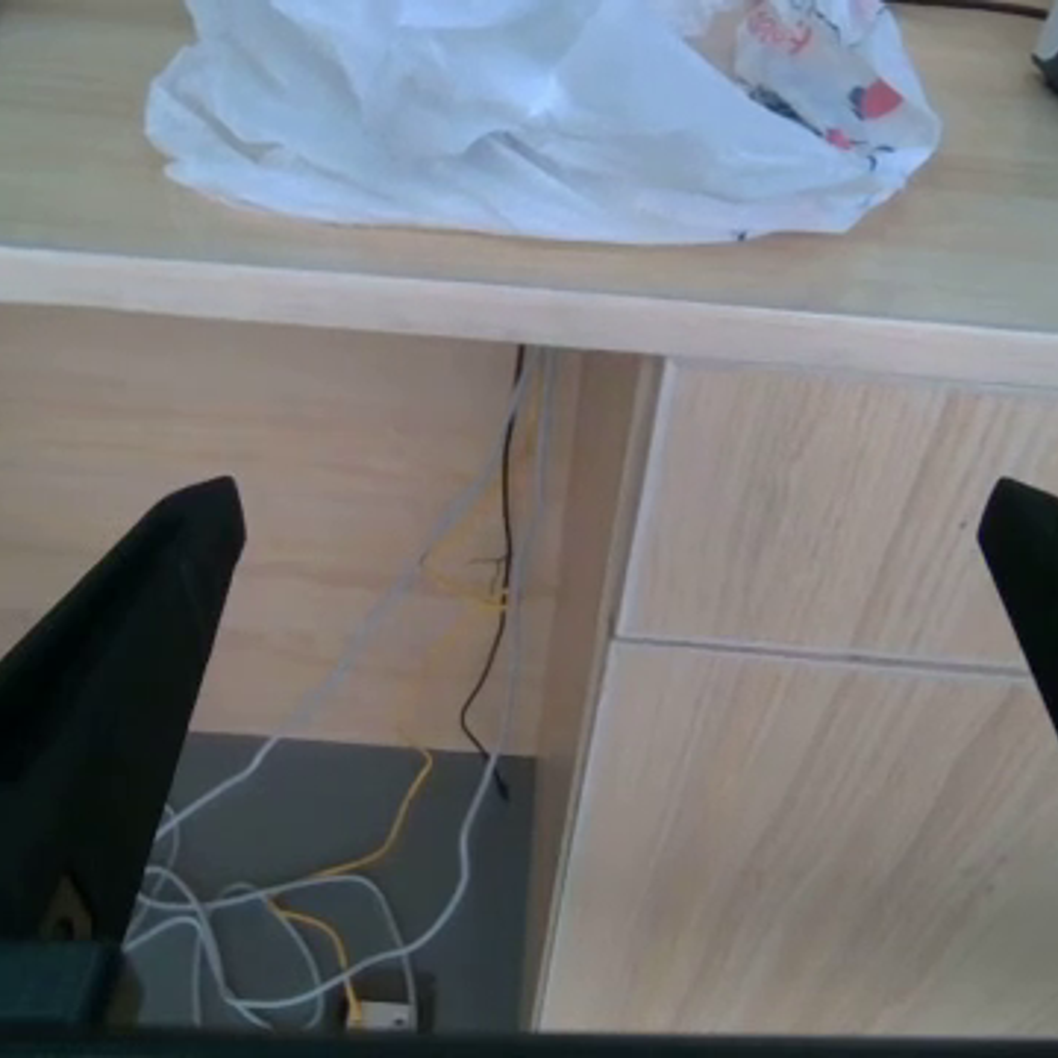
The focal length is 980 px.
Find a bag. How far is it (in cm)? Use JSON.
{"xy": [539, 119], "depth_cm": 25.0}
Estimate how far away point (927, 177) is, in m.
0.379
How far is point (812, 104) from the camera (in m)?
0.376
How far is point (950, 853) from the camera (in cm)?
49.2
